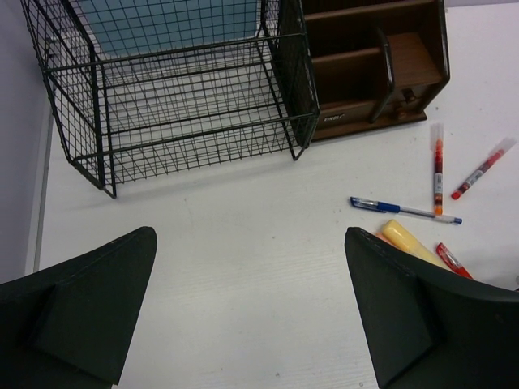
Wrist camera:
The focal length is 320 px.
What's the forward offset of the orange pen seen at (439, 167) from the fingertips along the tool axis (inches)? 9 inches
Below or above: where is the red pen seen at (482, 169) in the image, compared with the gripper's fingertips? Above
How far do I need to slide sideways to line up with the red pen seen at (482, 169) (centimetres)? 32 centimetres to the right
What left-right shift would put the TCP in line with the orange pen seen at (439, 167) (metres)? 0.25 metres to the right
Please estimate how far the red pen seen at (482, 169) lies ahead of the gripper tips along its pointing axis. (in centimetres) 23 centimetres
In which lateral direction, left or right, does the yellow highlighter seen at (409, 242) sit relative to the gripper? Right
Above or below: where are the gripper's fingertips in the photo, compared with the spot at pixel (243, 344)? Above
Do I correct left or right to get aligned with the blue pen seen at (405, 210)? Right
